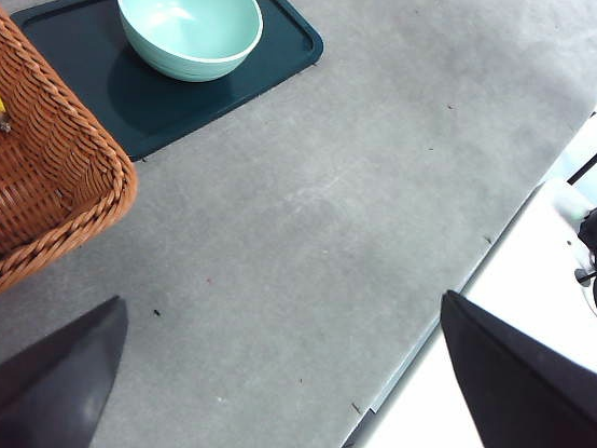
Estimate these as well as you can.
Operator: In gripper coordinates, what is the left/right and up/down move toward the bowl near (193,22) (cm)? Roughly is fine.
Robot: left 9 cm; up 6 cm
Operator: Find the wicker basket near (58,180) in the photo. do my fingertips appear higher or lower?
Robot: lower
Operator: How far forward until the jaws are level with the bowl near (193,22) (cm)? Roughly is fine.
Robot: around 39 cm
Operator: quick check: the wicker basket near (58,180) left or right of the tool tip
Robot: left
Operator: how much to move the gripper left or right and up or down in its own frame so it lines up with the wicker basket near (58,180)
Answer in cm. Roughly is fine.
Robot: left 16 cm; down 4 cm
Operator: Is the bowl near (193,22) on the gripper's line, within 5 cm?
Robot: no
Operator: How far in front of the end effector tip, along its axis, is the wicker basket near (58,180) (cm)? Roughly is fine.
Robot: around 22 cm
